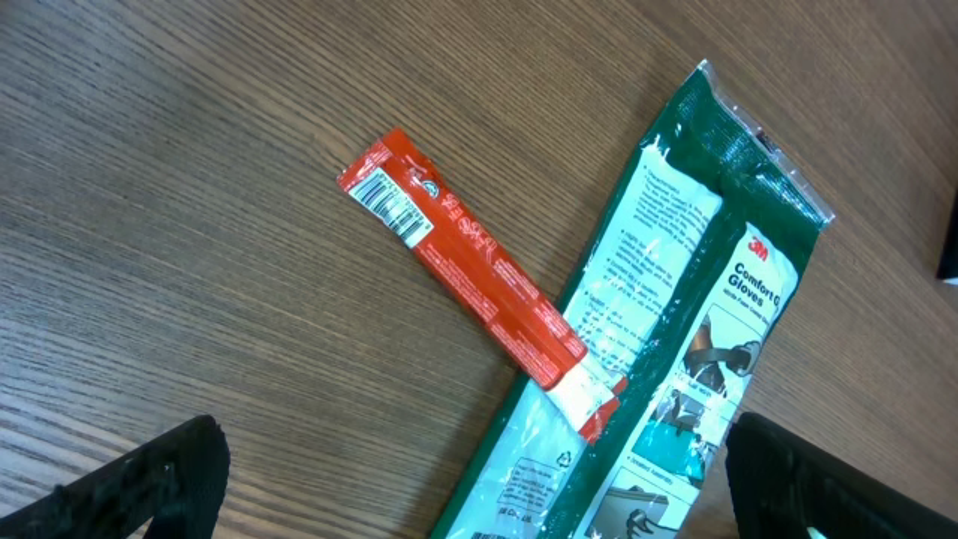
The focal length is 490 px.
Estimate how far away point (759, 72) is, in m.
0.26
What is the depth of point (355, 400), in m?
0.20
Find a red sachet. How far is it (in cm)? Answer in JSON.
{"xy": [479, 277], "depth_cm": 20.1}
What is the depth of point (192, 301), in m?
0.17
